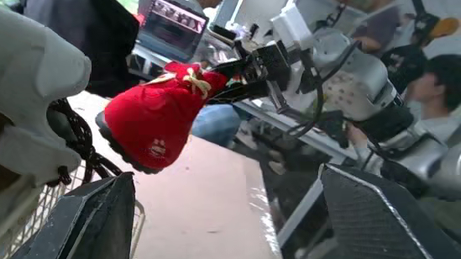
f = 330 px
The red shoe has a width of 60 mm.
